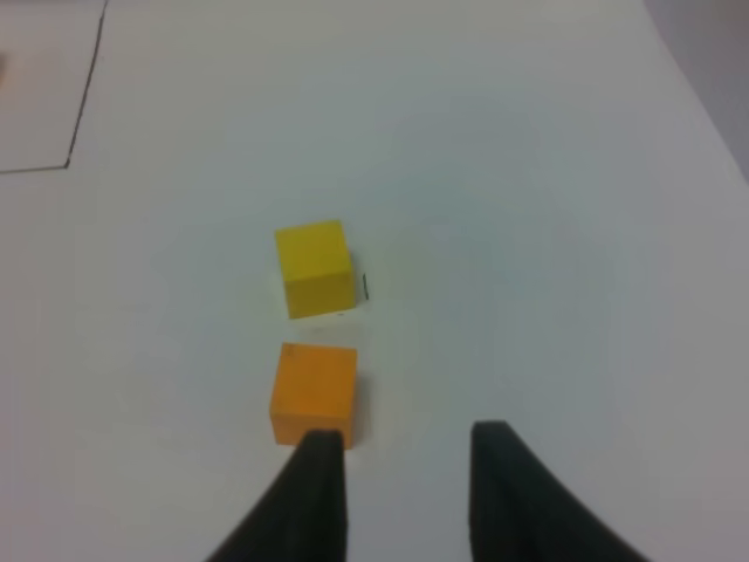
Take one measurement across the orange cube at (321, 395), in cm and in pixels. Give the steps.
Real size ≈ 4.3 cm
Endpoints: (272, 393), (356, 398)
Apparent size = √((356 - 272)² + (398 - 393)²) = 84 px
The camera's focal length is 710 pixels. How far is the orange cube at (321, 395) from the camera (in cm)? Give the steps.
Depth = focal length · real size / apparent size = 710 · 4.3 / 84 = 36.3 cm
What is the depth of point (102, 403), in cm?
39.5
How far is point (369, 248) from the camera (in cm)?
47.0
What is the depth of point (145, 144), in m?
0.528
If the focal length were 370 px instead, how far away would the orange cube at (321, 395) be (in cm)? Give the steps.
Depth = focal length · real size / apparent size = 370 · 4.3 / 84 = 18.9 cm
